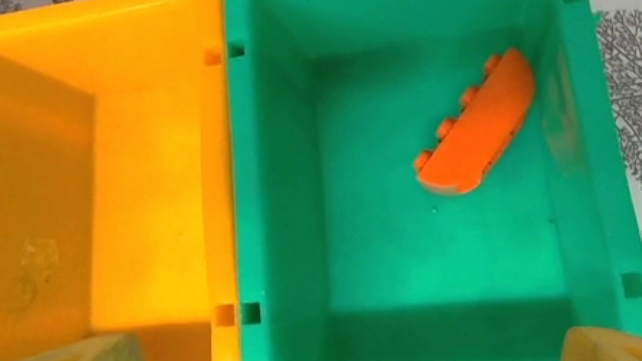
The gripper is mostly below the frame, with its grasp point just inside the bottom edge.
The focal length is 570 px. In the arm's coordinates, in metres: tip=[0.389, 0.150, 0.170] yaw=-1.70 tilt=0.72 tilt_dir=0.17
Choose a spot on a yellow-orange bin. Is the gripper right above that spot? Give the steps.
Yellow-orange bin: pixel (86, 225)
Spot straight below the gripper: (440, 312)
Offset right in the image ≈ -0.170 m
Offset up in the image ≈ 0.041 m
Image right, in the arm's axes = (cos(yaw), sin(yaw)) = (cos(-1.70), sin(-1.70)) = (-0.129, -0.992)
Image up, in the arm's axes = (-sin(yaw), cos(yaw)) = (0.992, -0.129)
Move = offset right · image right + offset up · image up = -0.170 · (-0.129, -0.992) + 0.041 · (0.992, -0.129) = (0.063, 0.163) m
Target = tip + move = (0.389, 0.150) + (0.063, 0.163) = (0.452, 0.313) m
Distance to move = √(0.063² + 0.163²) = 0.175 m
Lined up (within 0.02 m)? 0.175 ≥ 0.02, so no
